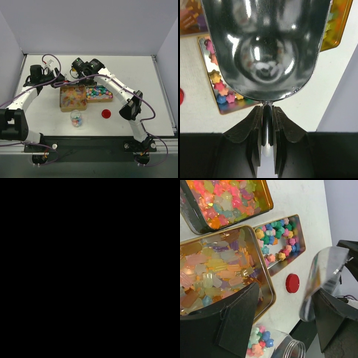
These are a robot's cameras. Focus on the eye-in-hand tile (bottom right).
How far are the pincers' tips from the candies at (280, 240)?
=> 30.4 cm
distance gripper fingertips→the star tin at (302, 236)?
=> 35.4 cm
